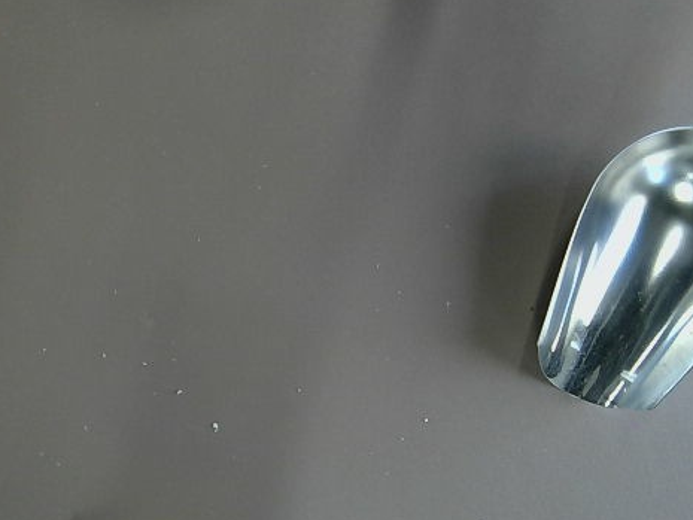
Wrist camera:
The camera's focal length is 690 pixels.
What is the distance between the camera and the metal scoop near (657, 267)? I'd estimate 36.0 centimeters.
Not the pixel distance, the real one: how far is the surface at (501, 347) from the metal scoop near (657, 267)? Just about 9.1 centimeters.
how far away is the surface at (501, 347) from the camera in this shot 37.5 centimeters from the camera.
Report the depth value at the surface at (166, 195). 38.3 centimeters or so.
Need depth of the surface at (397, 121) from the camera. Looks like 38.6 centimeters.
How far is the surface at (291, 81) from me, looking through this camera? Maybe 38.9 centimeters.
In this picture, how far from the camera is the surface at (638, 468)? Approximately 36.8 centimeters.
